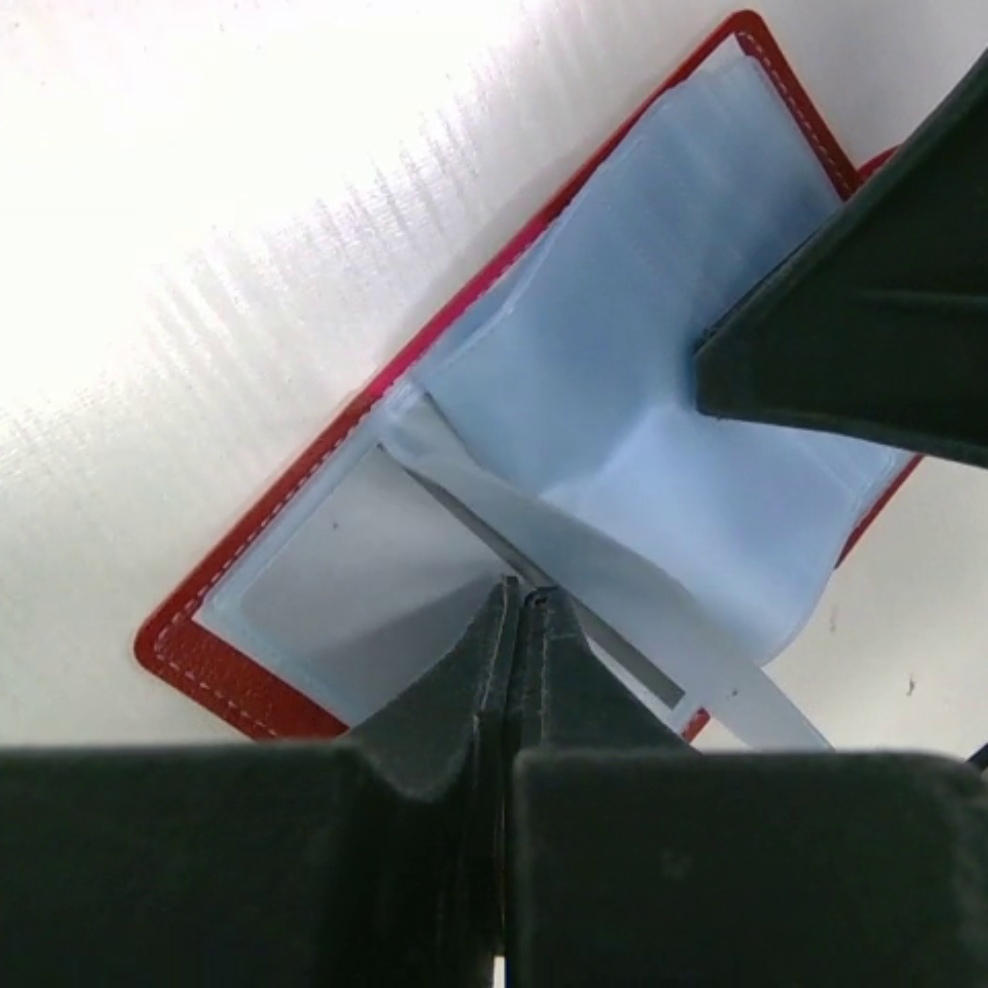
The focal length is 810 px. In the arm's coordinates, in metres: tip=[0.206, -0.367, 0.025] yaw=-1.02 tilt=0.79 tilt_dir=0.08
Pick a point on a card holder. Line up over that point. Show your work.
Card holder: at (544, 451)
Going straight down, the gripper lands at: (516, 591)
Gap right in the image: about 0.003 m
Gap up in the image: about 0.028 m
Image right, in the arm's axes = (cos(yaw), sin(yaw)) = (cos(-1.02), sin(-1.02)) = (0.523, -0.852)
Image up, in the arm's axes = (-sin(yaw), cos(yaw)) = (0.852, 0.523)
Move = gap right * image right + gap up * image up = 0.003 * (0.523, -0.852) + 0.028 * (0.852, 0.523) = (0.025, 0.012) m
Target = tip + move = (0.206, -0.367) + (0.025, 0.012) = (0.231, -0.355) m
Distance to move = sqrt(0.025^2 + 0.012^2) = 0.028 m
Lined up before the move (within 0.02 m)? 0.028 >= 0.02, so no
